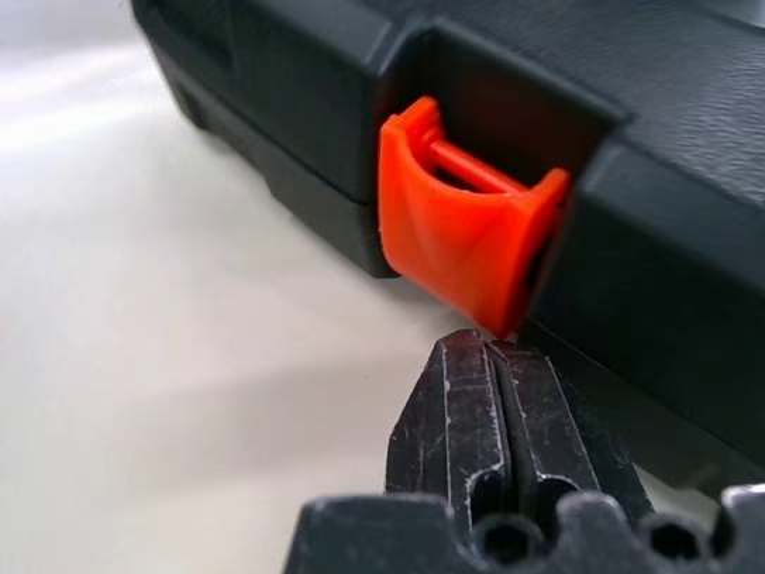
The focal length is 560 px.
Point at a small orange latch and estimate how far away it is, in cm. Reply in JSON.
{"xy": [465, 240], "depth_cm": 8.1}
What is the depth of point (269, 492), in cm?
10.0
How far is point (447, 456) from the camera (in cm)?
6.2
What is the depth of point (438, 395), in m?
0.071
